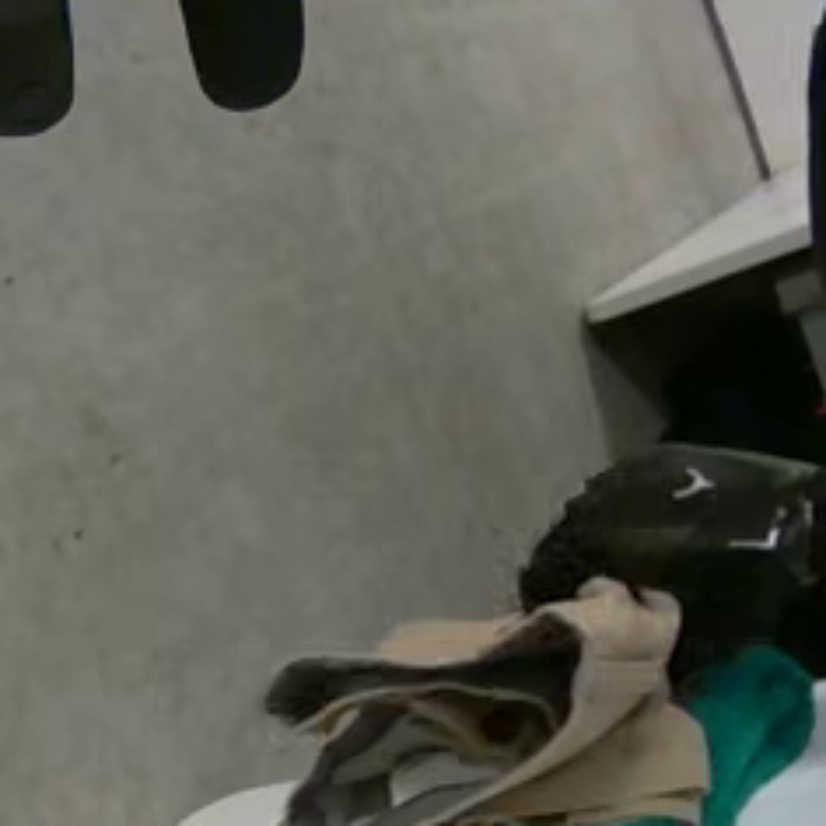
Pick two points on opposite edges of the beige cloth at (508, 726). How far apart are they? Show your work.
Physical size ≈ 16.1 cm
Edge pixels: (315, 760), (670, 698)
Size in the image = √((670 - 315)² + (760 - 698)²) = 360 px
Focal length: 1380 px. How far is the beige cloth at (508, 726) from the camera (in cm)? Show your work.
Depth = focal length · physical size / size in the image = 1380 · 16.1 / 360 = 61.7 cm
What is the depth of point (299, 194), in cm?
125.2
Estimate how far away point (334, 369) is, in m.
1.241
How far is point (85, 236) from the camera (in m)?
1.011
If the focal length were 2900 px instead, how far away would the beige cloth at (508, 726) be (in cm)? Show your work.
Depth = focal length · physical size / size in the image = 2900 · 16.1 / 360 = 129.7 cm
